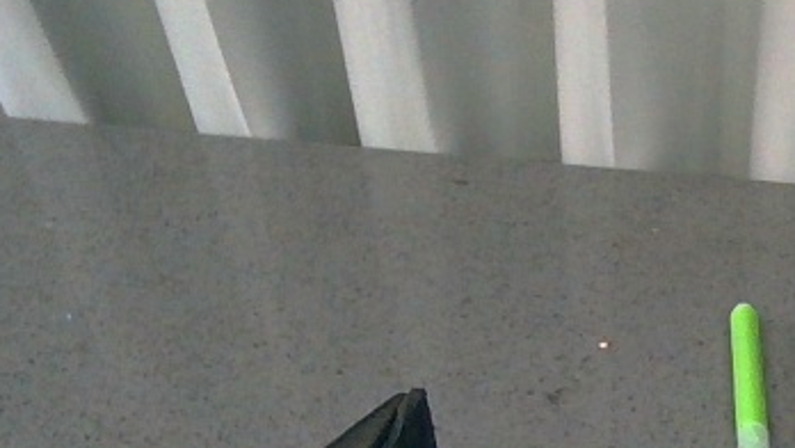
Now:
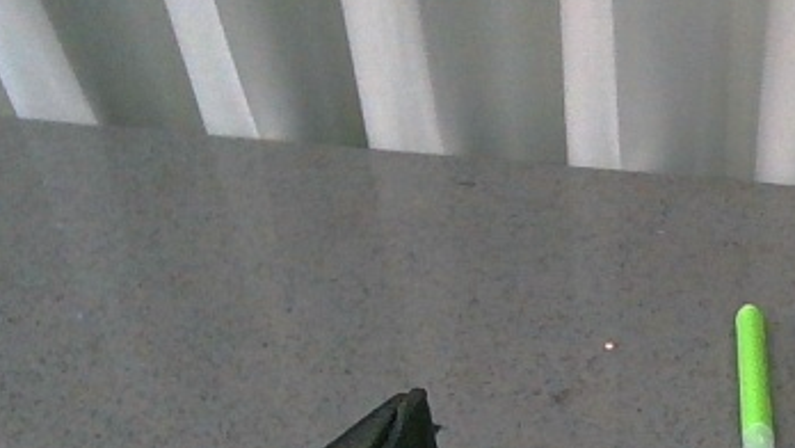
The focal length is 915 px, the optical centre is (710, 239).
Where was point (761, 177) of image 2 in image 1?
[756, 174]
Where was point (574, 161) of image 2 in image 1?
[568, 159]
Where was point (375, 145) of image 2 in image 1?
[368, 143]
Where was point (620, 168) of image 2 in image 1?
[613, 165]
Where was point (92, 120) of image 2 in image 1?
[82, 118]
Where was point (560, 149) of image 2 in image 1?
[554, 147]
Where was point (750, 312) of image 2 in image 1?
[744, 310]
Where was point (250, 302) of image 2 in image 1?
[241, 302]
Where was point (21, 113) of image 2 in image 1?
[10, 112]
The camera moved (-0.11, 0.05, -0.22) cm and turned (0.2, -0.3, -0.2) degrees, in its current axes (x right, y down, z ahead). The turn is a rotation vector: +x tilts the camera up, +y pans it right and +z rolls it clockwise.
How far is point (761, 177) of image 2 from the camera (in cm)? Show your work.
Match in image 1: (756, 174)
Lens distortion: small
Corrected for the turn = (756, 174) rotated by (-0.2, 0.3, 0.2) degrees = (761, 177)
Parallax in x = 761 - 761 = 0 px, too small to triangulate
Depth ≈ 70.0 cm
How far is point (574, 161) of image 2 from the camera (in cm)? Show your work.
Match in image 1: (568, 159)
Lens distortion: small
Corrected for the turn = (568, 159) rotated by (-0.2, 0.3, 0.2) degrees = (573, 162)
Parallax in x = 573 - 574 = -1 px, too small to triangulate
Depth ≈ 70.7 cm
